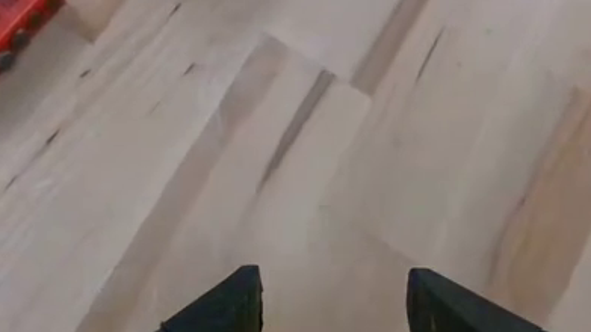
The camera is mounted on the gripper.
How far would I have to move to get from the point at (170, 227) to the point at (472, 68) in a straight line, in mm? 118 mm.
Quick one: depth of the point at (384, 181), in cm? 16.3 cm.
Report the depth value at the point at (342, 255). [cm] 15.5 cm.
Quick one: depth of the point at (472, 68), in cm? 17.8 cm.
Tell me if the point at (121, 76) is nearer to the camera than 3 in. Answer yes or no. No.
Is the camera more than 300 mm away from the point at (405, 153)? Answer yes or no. No.
